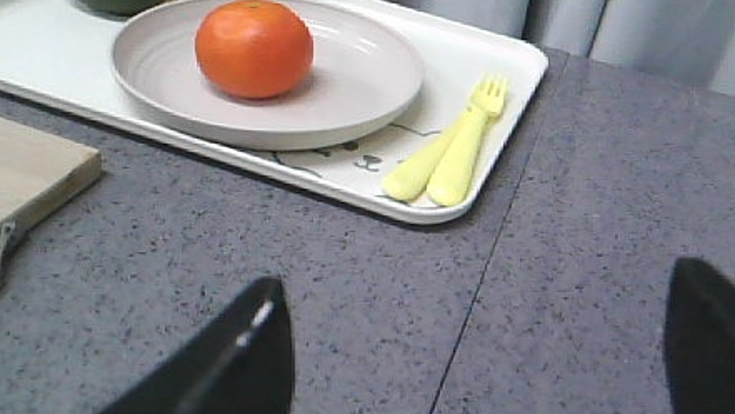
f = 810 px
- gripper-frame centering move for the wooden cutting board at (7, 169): Left: 9 inches and down: 4 inches.
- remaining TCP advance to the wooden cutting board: 11 inches.
